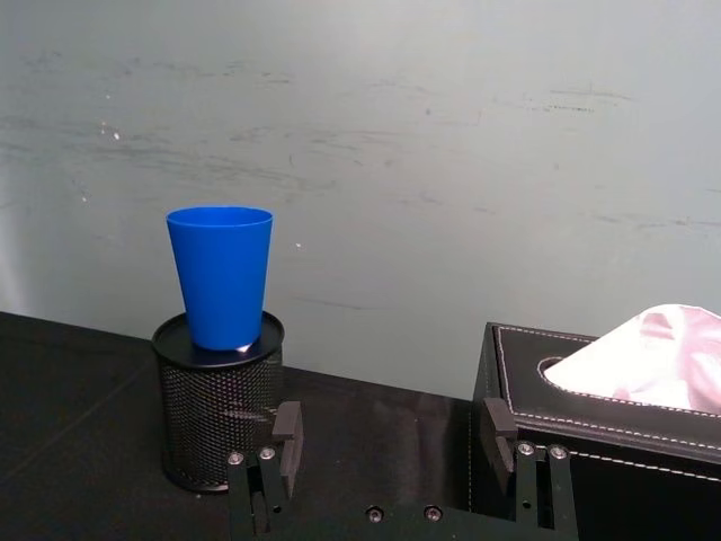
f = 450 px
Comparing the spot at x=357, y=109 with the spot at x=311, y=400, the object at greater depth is the spot at x=357, y=109.
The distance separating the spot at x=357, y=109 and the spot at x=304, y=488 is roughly 18.9 inches.
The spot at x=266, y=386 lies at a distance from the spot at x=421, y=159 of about 16.4 inches.
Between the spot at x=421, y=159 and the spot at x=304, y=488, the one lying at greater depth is the spot at x=421, y=159.
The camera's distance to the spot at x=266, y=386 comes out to 11.2 inches.
